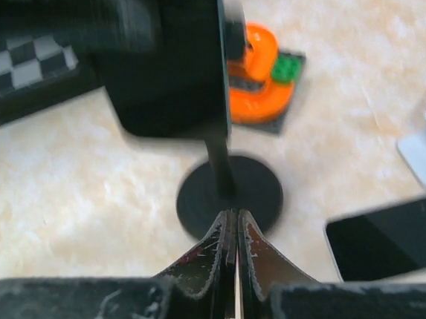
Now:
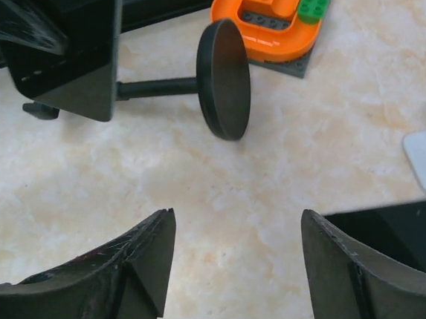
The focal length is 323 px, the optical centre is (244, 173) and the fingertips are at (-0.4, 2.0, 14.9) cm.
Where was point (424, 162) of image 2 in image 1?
[420, 161]
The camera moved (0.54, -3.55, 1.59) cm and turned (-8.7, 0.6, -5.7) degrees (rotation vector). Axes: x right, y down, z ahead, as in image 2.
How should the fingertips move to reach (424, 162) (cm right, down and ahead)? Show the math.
Match in image 1: (420, 161)
Lens distortion: small
With the camera's turn undone = (420, 161) rotated by (8.7, -0.6, 5.7) degrees = (421, 129)
Shift in y = 129 − 162 = -33 px
Pixels from centre = 129 − 173 = -44 px
Depth = (focal length × move down − pixels from centre × move ahead) / shift = (323 × (-3.55) − (-44) × 1.59) / (-33) = (-1146.65 − (-69.96)) / (-33) = -1076.69 / (-33) = 32.6 cm
Right of the camera ≈ 18.3 cm
Down from the camera ≈ -1.2 cm
Offset = (right, down, depth) − fingertips = (18.3, -1.2, 32.6) − (-0.4, 2.0, 14.9) = (18.7, -3.2, 17.7) cm
If I closed now, would that point be between the fingertips? no
